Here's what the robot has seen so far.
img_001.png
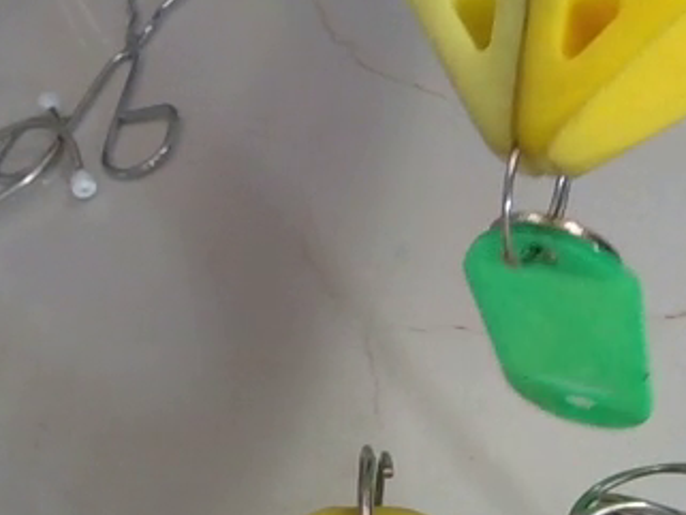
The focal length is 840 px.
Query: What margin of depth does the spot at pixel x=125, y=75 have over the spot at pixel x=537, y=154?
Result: 37.5 centimetres
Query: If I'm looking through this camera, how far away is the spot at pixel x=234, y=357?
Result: 32.1 centimetres
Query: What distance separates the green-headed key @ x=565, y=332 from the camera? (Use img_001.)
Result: 10.2 centimetres
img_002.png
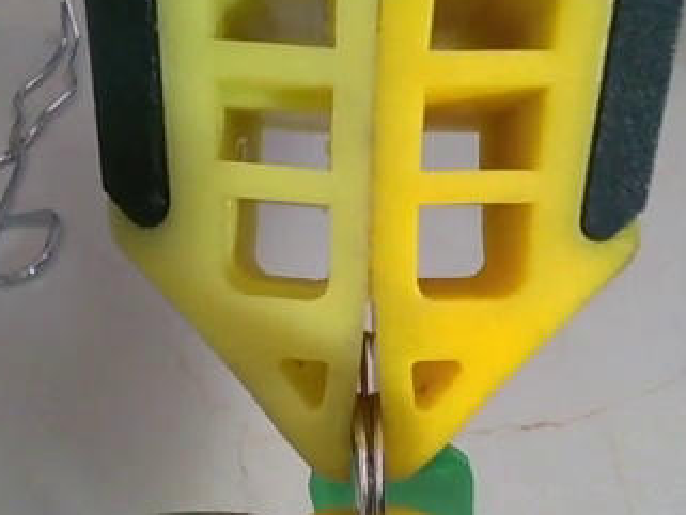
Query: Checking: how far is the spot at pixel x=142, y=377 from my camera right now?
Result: 35.0 centimetres
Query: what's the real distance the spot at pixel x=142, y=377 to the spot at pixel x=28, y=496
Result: 6.2 centimetres
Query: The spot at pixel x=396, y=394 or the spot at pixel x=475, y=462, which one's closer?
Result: the spot at pixel x=396, y=394
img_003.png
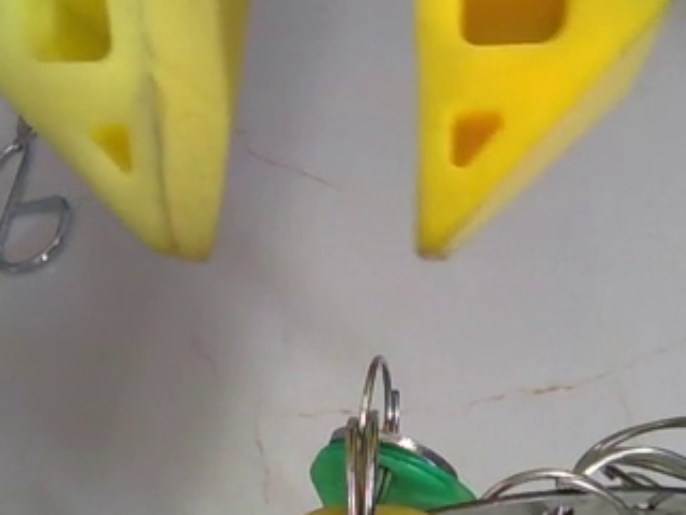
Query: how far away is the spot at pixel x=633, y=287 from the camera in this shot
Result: 32.8 centimetres
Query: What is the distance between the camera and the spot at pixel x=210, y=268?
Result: 38.2 centimetres
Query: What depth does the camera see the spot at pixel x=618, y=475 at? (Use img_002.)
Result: 28.8 centimetres
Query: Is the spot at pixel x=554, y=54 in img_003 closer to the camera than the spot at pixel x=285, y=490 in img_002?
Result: yes
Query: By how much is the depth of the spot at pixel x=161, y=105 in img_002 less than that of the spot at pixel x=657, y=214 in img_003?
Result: 27.3 centimetres
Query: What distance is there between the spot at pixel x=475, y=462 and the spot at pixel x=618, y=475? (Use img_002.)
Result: 4.9 centimetres
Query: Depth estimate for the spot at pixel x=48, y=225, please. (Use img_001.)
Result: 39.6 centimetres
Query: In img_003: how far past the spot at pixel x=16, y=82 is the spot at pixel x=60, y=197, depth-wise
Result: 34.6 centimetres
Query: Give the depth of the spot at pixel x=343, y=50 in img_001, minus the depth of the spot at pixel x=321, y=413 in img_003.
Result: 10.6 centimetres
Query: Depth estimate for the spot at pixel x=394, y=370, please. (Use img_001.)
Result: 30.0 centimetres
